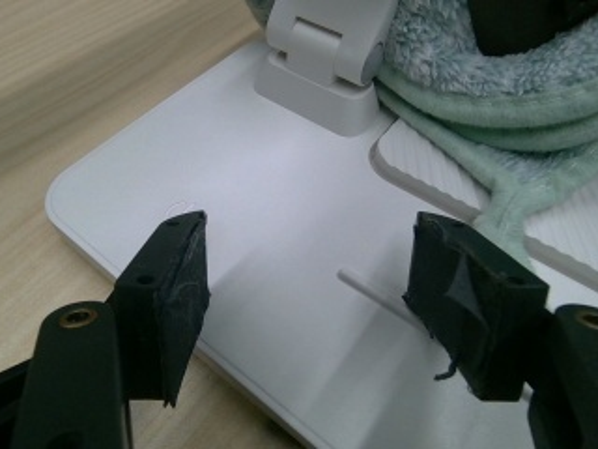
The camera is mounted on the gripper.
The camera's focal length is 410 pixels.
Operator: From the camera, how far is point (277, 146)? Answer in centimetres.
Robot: 14.0
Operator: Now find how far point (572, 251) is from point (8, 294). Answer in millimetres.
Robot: 163
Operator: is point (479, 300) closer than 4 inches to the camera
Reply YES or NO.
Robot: YES.
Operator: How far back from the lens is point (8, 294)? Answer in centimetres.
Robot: 11.7
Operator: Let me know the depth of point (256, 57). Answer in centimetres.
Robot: 16.8
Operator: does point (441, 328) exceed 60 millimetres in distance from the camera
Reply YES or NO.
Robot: YES.
